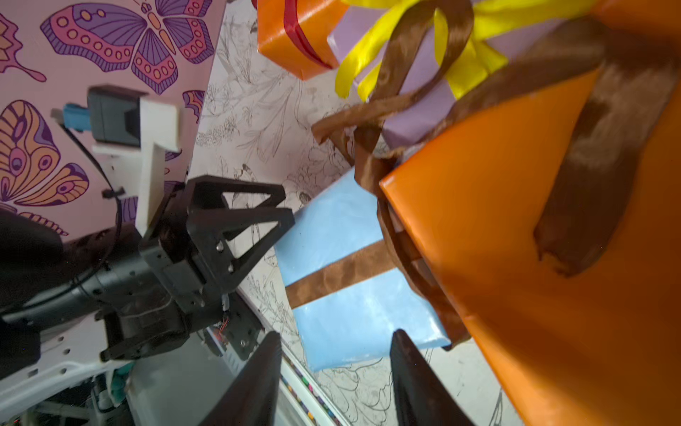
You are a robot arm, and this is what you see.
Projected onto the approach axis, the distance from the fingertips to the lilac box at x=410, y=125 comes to 11.2 cm.
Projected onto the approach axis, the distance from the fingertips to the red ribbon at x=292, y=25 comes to 22.2 cm.
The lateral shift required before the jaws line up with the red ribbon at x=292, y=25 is 4.4 cm to the left.
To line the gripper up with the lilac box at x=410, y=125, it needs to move 5.2 cm to the right.
